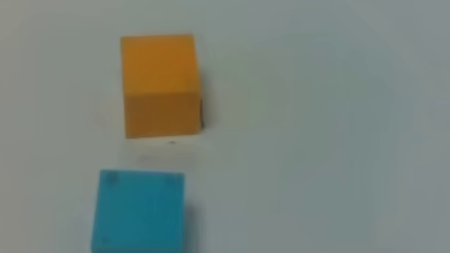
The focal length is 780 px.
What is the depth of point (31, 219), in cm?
39.3
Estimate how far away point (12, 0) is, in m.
0.488
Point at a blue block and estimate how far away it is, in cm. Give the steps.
Position in the image: (139, 208)
Edges: (94, 226), (183, 229)
Size in pixels = √((183 - 94)² + (229 - 226)²) = 89 px
Physical size ≈ 4.0 cm
Depth = focal length · physical size / size in pixels = 780 · 4.0 / 89 = 35.1 cm
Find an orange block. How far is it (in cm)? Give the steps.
Position in the image: (162, 83)
Edges: (159, 36), (164, 135)
Size in pixels = √((164 - 159)² + (135 - 36)²) = 99 px
Physical size ≈ 5.4 cm
Depth = focal length · physical size / size in pixels = 780 · 5.4 / 99 = 42.5 cm
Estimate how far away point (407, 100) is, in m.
0.461
